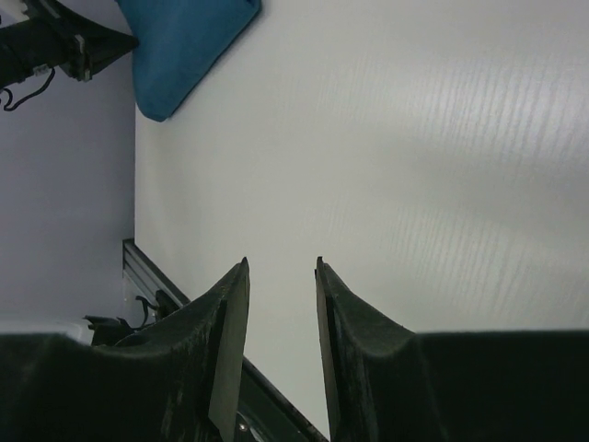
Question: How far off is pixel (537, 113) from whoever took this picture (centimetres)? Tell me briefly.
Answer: From the viewpoint of this photo, pixel (537, 113) is 19.9 cm away.

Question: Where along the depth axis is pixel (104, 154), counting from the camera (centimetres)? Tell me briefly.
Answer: Pixel (104, 154) sits 68.6 cm from the camera.

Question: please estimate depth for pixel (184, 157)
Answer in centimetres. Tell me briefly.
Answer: Pixel (184, 157) appears at a camera distance of 52.2 cm.

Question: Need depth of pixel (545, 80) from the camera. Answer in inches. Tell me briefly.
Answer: The estimated depth of pixel (545, 80) from the camera is 7.7 in.

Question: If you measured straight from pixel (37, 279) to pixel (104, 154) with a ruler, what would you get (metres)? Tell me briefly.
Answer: The direct distance between pixel (37, 279) and pixel (104, 154) works out to 0.273 m.

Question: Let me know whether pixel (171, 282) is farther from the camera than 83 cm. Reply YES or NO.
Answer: NO.

